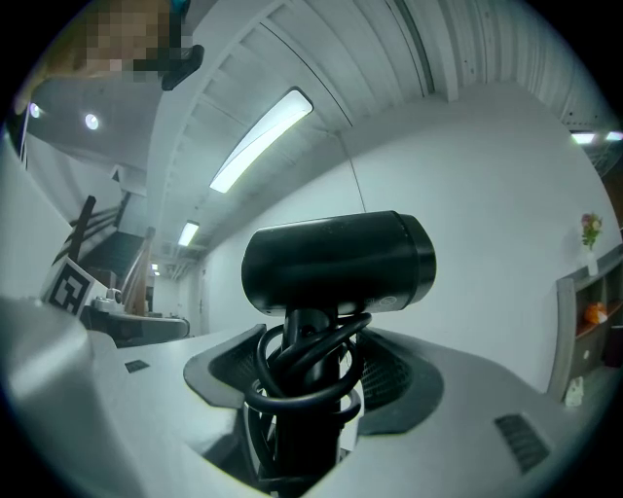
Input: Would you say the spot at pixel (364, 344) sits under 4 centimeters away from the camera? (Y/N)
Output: N
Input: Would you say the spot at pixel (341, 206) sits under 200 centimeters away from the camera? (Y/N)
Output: Y
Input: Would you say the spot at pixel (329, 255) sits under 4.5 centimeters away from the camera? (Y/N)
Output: N
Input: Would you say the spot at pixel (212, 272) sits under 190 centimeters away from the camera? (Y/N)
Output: N
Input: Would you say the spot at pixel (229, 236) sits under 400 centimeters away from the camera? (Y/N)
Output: Y
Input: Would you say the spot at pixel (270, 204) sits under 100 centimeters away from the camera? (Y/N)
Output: N
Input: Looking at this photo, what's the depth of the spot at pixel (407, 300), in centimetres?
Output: It's 8.8 centimeters away.
